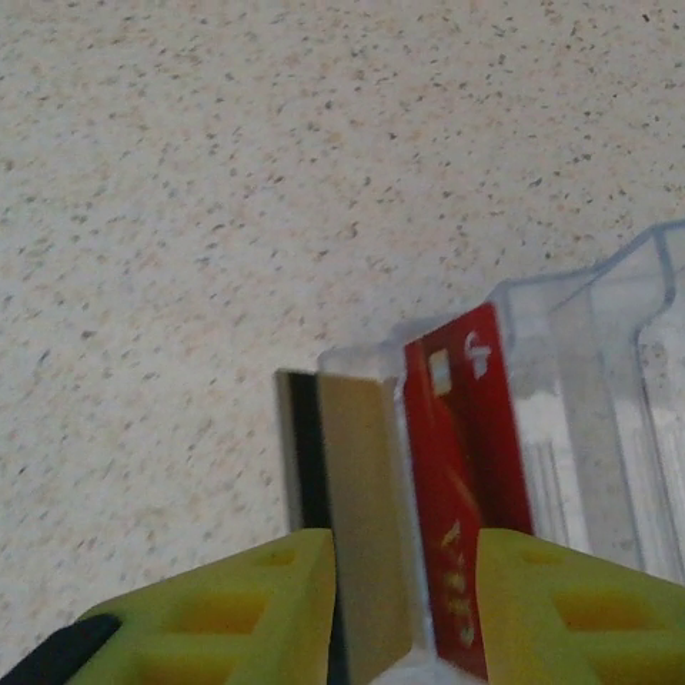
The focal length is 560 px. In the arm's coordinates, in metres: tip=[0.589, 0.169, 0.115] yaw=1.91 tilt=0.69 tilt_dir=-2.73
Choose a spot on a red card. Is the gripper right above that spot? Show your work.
Red card: at (458, 428)
Where the gripper would land: (416, 526)
Gap right in the picture ≈ 0.012 m
Gap up in the picture ≈ 0.024 m
Picture right, in the arm's axes = (cos(yaw), sin(yaw)) = (cos(1.91), sin(1.91)) = (-0.333, 0.943)
Picture up, in the arm's axes = (-sin(yaw), cos(yaw)) = (-0.943, -0.333)
Move = gap right × picture right + gap up × picture up = 0.012 × (-0.333, 0.943) + 0.024 × (-0.943, -0.333) = (-0.027, 0.003) m
Target = tip + move = (0.589, 0.169) + (-0.027, 0.003) = (0.562, 0.172) m
Length of the move = √((-0.027)² + 0.003²) = 0.027 m
Lined up (within 0.02 m)? 0.027 ≥ 0.02, so no
